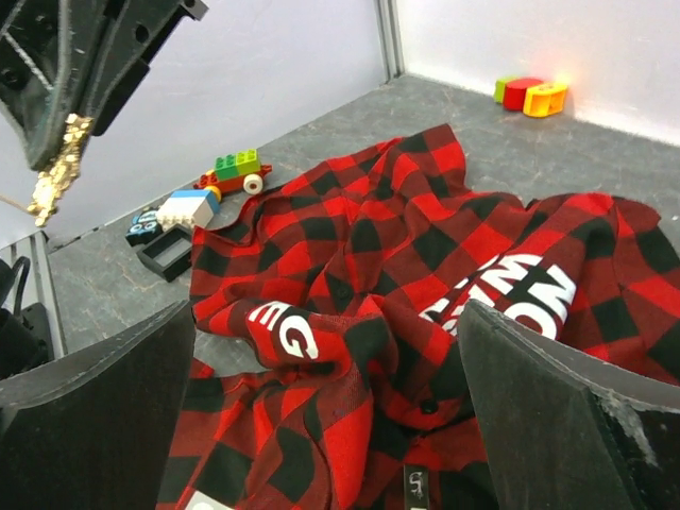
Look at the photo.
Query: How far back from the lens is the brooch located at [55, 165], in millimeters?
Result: The depth is 172 millimeters.
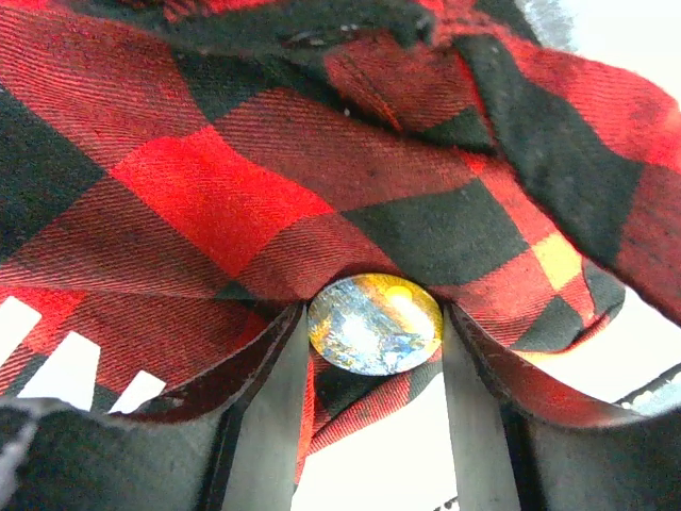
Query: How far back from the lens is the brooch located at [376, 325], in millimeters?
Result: The depth is 135 millimeters.
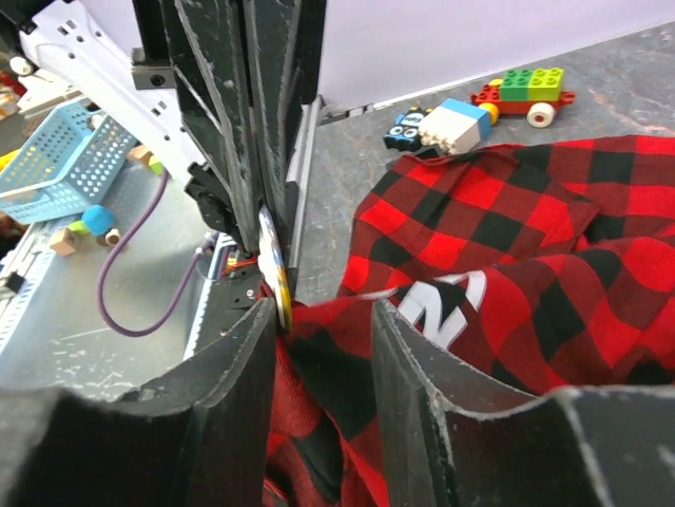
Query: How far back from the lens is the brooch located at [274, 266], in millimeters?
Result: The depth is 144 millimeters.
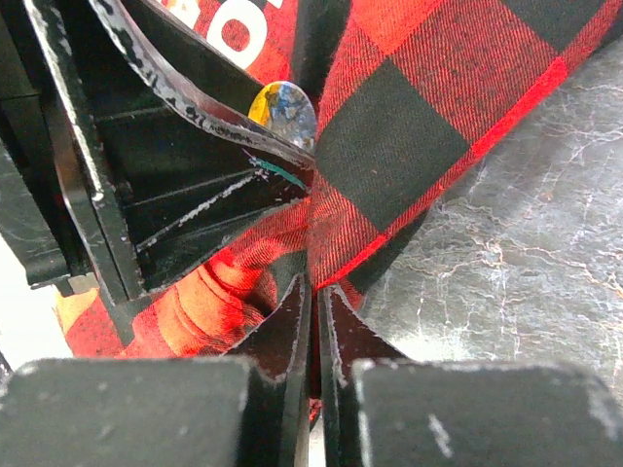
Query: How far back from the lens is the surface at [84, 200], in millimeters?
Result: The depth is 95 millimeters.
